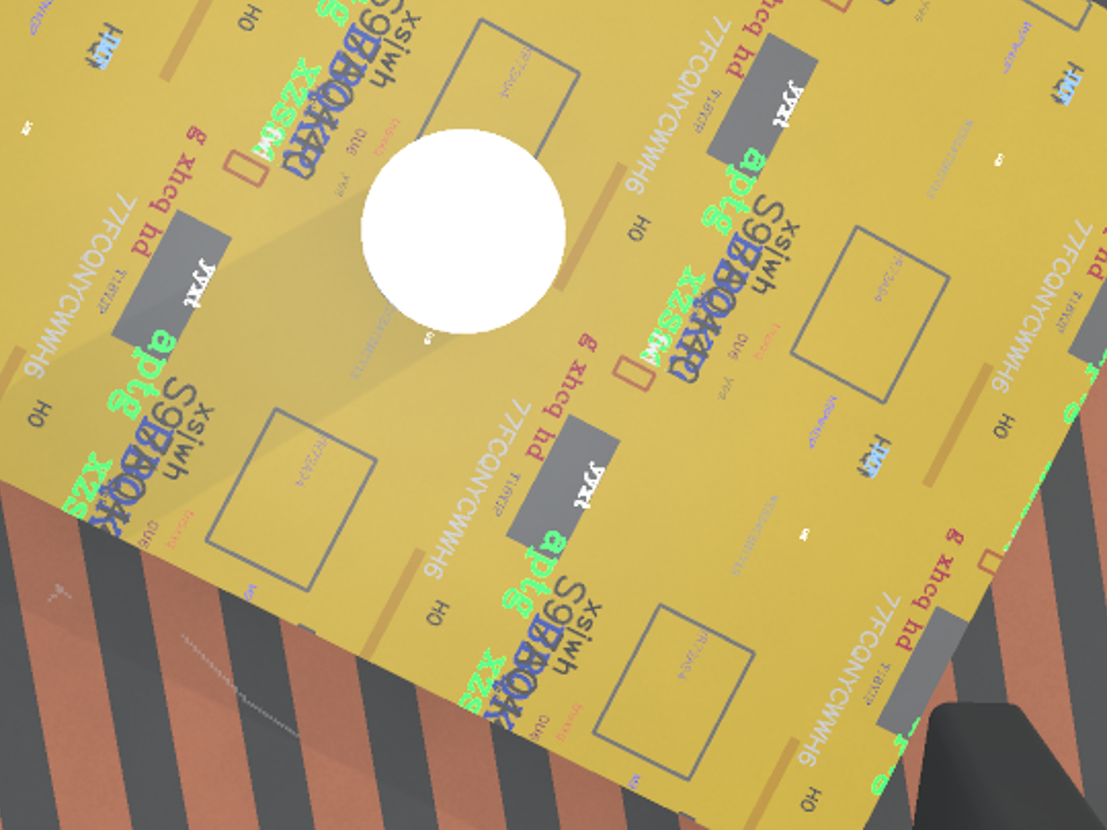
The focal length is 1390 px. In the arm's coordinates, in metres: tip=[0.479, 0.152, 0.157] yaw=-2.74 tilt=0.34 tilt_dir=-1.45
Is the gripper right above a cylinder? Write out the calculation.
Cylinder: pixel (464, 230)
Going straight down, the gripper lands at: (366, 499)
Error right in the image ≈ 0.014 m
Error up in the image ≈ 0.045 m
Image right, in the arm's axes = (cos(yaw), sin(yaw)) = (cos(-2.74), sin(-2.74)) = (-0.920, -0.391)
Image up, in the arm's axes = (-sin(yaw), cos(yaw)) = (0.391, -0.920)
Move = error right × image right + error up × image up = 0.014 × (-0.920, -0.391) + 0.045 × (0.391, -0.920) = (0.005, -0.047) m
Target = tip + move = (0.479, 0.152) + (0.005, -0.047) = (0.484, 0.105) m
Distance to move = √(0.005² + (-0.047)²) = 0.047 m
Lined up (within 0.02 m)? 0.047 ≥ 0.02, so no
